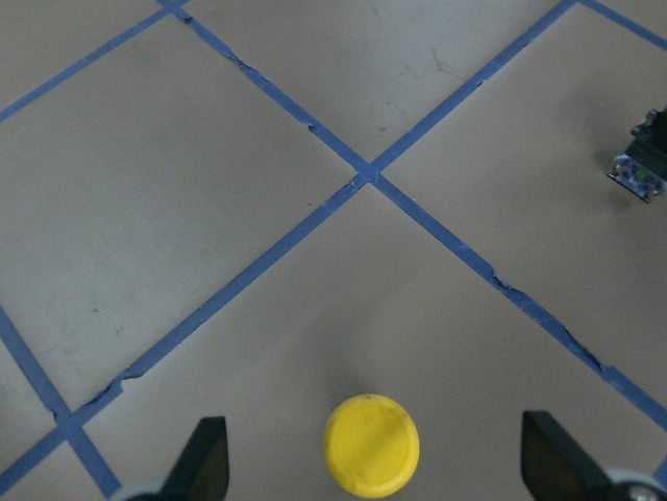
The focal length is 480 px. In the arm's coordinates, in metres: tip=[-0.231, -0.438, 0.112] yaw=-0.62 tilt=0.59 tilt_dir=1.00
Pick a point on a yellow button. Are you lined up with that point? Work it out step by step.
Yellow button: pixel (371, 438)
Going straight down, the gripper lands at: (369, 438)
Error right in the picture ≈ 0.001 m
Error up in the picture ≈ 0.001 m
Picture right, in the arm's axes = (cos(yaw), sin(yaw)) = (cos(-0.62), sin(-0.62)) = (0.814, -0.581)
Picture up, in the arm's axes = (-sin(yaw), cos(yaw)) = (0.581, 0.814)
Move = error right × picture right + error up × picture up = 0.001 × (0.814, -0.581) + 0.001 × (0.581, 0.814) = (0.001, 0.000) m
Goal = tip + move = (-0.231, -0.438) + (0.001, 0.000) = (-0.230, -0.438) m
Distance to move = √(0.001² + 0.000²) = 0.001 m
Lined up (within 0.02 m)? 0.001 < 0.02, so yes
